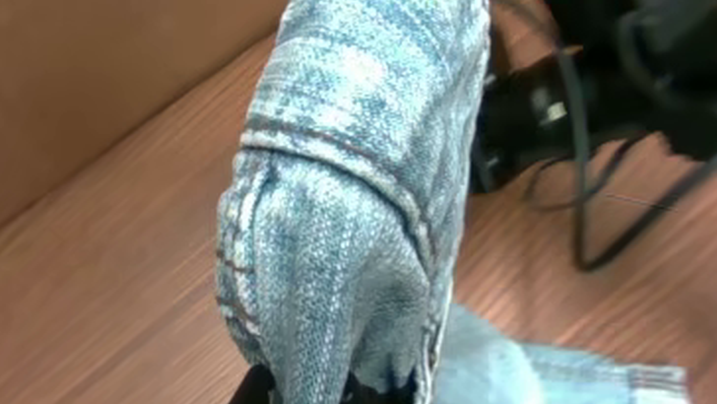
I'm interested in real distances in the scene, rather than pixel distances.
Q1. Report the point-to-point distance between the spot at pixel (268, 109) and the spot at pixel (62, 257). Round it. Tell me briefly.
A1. Somewhere around 20 inches.

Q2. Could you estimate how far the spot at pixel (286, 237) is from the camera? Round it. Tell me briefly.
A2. The depth is 3 inches.

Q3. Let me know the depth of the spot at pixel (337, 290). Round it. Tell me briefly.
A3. Its depth is about 3 inches.

